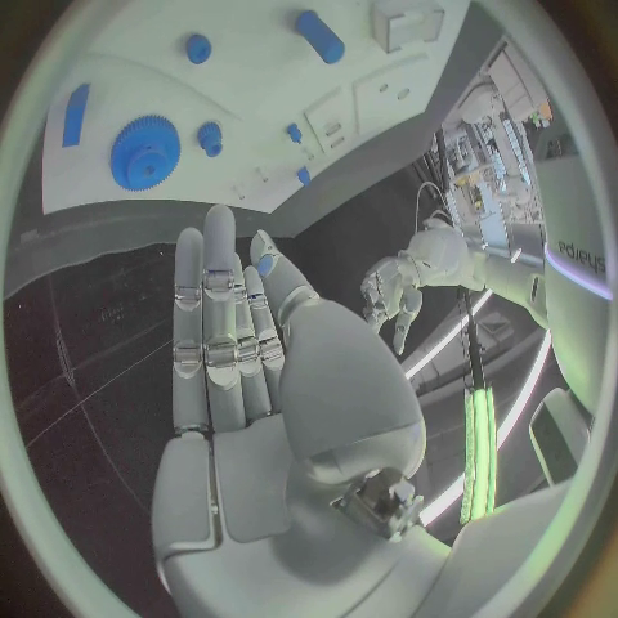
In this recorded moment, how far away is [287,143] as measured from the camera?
19.7cm

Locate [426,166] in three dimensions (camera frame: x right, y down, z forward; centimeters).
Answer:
(57.2, -52.6, 57.8)

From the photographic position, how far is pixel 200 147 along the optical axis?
0.12 meters

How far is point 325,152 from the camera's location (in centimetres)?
24.7

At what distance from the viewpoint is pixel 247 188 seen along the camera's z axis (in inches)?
9.86

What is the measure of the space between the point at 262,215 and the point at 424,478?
2744 millimetres

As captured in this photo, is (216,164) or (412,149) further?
(412,149)

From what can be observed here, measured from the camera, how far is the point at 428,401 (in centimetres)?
230.8

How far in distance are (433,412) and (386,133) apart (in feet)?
10.29

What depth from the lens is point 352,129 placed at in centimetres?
21.3

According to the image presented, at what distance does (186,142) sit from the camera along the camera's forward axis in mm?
109

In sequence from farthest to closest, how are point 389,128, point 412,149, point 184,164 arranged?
point 412,149, point 389,128, point 184,164

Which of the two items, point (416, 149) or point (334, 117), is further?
point (416, 149)

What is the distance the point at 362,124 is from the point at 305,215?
392mm

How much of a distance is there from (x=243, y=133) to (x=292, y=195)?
24.1 centimetres

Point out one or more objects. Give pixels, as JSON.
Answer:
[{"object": "gear", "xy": [144, 151]}]

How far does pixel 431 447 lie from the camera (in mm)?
1892

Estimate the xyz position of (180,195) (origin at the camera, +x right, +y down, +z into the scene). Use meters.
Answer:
(-0.151, -0.113, 0.167)
